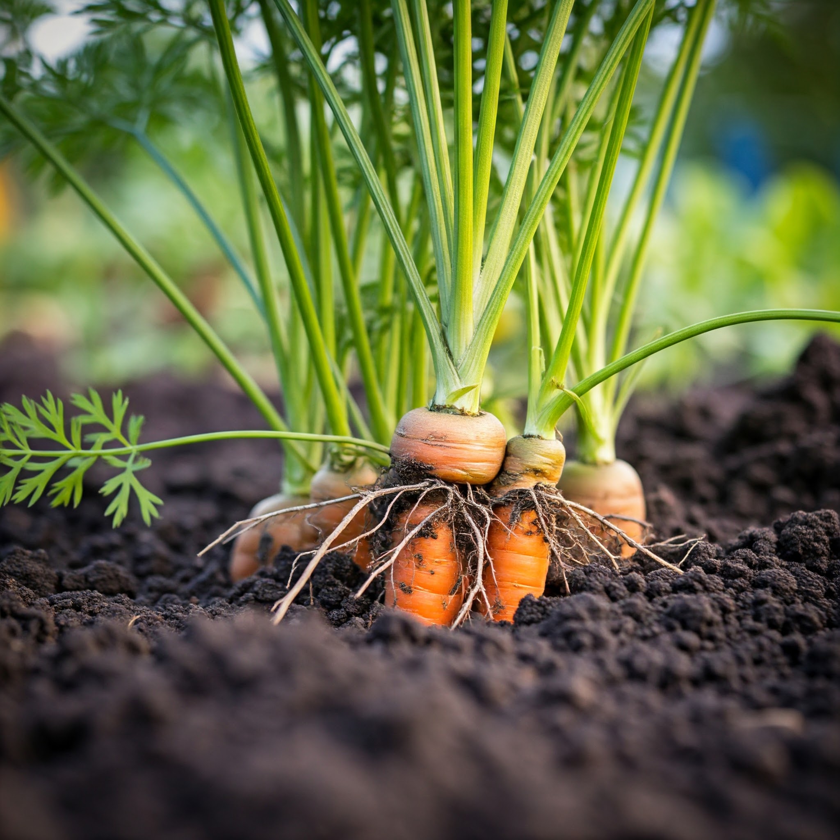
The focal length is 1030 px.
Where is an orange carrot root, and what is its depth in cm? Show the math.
Position in the image: (425, 569)
Edges: (419, 505), (431, 624)
Span in the image = √((431 − 419)² + (624 − 505)²) = 120 px
Real span ≈ 3.7 cm
Distance from the camera = focal length × real span ÷ span in the image = 1030 × 3.7 ÷ 120 = 31.8 cm
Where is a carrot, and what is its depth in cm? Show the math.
Position in the image: (436, 549)
Edges: (419, 620), (454, 410)
Span in the image = √((454 − 419)² + (620 − 410)²) = 213 px
Real span ≈ 6.6 cm
Distance from the camera = focal length × real span ÷ span in the image = 1030 × 6.6 ÷ 213 = 31.9 cm
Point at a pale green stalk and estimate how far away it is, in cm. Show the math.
Position in the image: (593, 226)
Edges: (539, 434), (650, 14)
Span in the image = √((650 − 539)² + (434 − 14)²) = 434 px
Real span ≈ 13.6 cm
Distance from the camera = focal length × real span ÷ span in the image = 1030 × 13.6 ÷ 434 = 32.3 cm
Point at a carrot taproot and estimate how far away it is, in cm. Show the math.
Position in the image: (519, 528)
Edges: (502, 620), (536, 437)
Span in the image = √((536 − 502)² + (620 − 437)²) = 186 px
Real span ≈ 5.9 cm
Distance from the camera = focal length × real span ÷ span in the image = 1030 × 5.9 ÷ 186 = 32.7 cm
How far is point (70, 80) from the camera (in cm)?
41.1
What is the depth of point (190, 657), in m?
0.246
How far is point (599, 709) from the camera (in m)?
0.245
